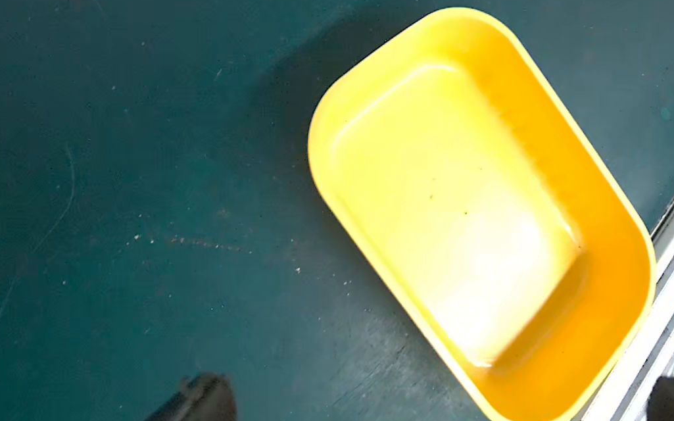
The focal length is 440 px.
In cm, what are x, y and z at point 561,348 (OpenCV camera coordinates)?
(16.3, 9.5, 30.5)

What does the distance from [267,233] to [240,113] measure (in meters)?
0.077

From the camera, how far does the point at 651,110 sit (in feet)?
1.138

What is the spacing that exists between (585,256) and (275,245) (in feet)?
0.778

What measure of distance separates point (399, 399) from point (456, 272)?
0.089m

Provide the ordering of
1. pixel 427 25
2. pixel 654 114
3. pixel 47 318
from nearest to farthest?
pixel 427 25
pixel 47 318
pixel 654 114

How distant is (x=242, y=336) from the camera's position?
1.025 feet

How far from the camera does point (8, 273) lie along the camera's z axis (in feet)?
0.993

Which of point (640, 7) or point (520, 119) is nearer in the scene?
point (520, 119)

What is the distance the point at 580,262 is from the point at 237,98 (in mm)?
284

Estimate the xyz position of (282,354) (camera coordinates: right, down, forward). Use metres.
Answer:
(-0.031, 0.085, 0.314)

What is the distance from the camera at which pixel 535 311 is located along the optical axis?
328 mm

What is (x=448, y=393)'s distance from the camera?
12.75 inches

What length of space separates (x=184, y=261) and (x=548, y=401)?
245 millimetres

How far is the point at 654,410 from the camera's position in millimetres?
88

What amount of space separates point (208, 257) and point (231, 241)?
16 mm

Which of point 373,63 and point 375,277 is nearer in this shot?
point 373,63

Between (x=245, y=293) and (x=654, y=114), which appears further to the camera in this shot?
(x=654, y=114)

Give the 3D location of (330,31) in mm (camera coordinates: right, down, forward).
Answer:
(-4, -123, 322)

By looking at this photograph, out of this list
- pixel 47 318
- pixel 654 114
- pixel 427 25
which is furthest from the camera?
pixel 654 114

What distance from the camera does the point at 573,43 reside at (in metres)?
0.341

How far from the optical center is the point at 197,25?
0.314m

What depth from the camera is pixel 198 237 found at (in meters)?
0.311
